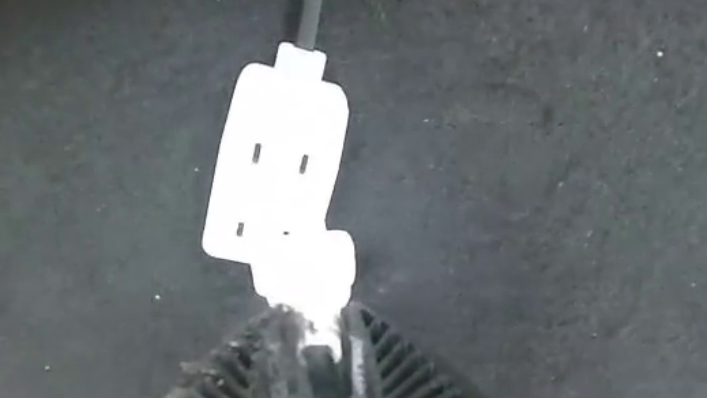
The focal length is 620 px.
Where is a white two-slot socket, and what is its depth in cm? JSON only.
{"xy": [282, 139], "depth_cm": 16.6}
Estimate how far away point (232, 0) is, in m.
0.153
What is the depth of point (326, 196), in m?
0.175
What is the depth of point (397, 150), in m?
0.174
